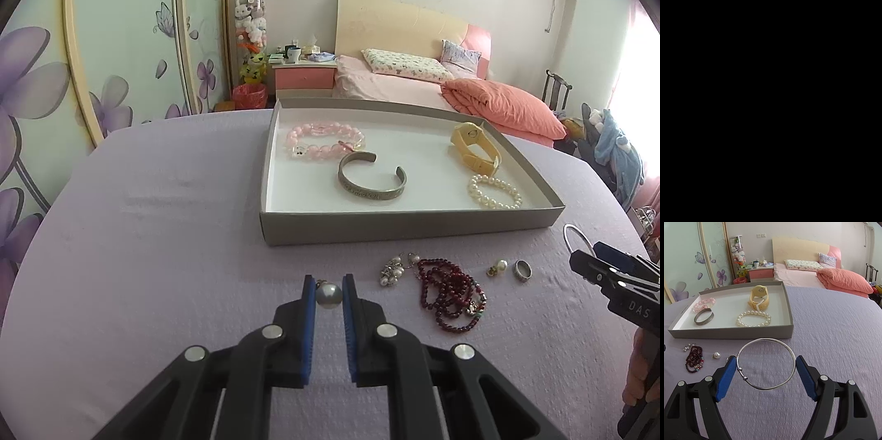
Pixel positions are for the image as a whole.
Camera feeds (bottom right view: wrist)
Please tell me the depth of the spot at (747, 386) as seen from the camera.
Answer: Roughly 13.5 centimeters from the viewpoint.
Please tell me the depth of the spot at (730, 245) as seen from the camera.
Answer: Roughly 134.6 centimeters from the viewpoint.
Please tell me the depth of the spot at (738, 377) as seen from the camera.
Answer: Roughly 14.4 centimeters from the viewpoint.
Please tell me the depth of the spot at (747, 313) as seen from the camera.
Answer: Roughly 23.8 centimeters from the viewpoint.
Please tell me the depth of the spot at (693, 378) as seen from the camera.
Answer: Roughly 13.3 centimeters from the viewpoint.
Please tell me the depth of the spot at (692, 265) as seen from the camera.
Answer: Roughly 73.0 centimeters from the viewpoint.
